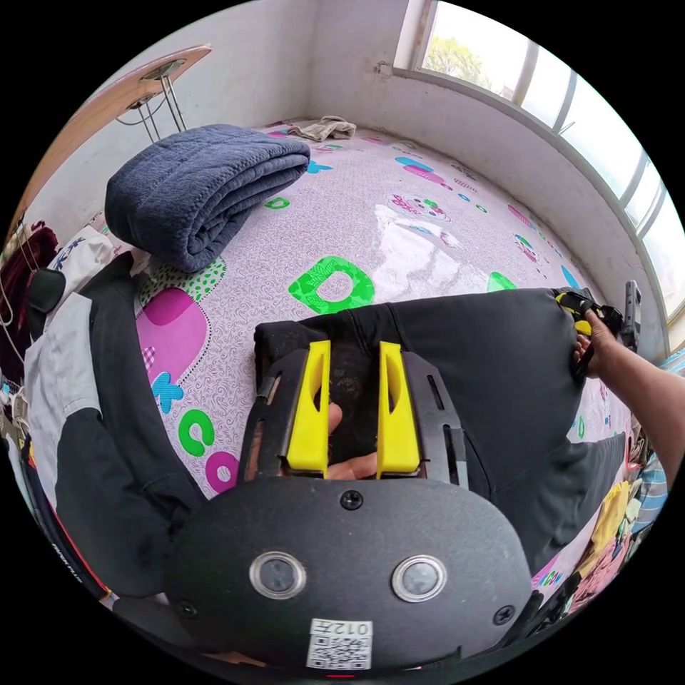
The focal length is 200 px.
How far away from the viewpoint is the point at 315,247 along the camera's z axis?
26.3cm

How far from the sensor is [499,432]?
164 mm

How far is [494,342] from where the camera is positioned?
0.205 metres

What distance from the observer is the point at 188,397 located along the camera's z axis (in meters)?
0.166

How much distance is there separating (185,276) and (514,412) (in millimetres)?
458

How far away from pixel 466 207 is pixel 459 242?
24.1 cm

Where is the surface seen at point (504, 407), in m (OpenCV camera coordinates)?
(0.176, 0.066, 0.175)

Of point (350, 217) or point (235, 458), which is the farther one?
point (350, 217)

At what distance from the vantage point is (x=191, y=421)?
158mm

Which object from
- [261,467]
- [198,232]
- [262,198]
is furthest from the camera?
[262,198]

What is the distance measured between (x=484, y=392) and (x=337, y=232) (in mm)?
296

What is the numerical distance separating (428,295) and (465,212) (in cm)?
38.2

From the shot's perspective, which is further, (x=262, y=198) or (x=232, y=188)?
(x=262, y=198)

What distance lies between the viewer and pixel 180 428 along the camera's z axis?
152mm

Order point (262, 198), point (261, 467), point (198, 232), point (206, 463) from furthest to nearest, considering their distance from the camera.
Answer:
point (262, 198) → point (198, 232) → point (206, 463) → point (261, 467)

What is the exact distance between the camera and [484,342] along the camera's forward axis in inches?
7.99

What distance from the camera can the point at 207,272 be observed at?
8.96 inches

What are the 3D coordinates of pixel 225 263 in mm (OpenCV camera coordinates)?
(-168, -117, 236)

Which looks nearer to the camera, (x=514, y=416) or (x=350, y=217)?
(x=514, y=416)

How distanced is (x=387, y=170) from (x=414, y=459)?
0.678 m

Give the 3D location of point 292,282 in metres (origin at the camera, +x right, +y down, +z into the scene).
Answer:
(-0.066, -0.080, 0.234)

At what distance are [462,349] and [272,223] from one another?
0.329 m

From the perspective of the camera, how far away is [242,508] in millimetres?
42
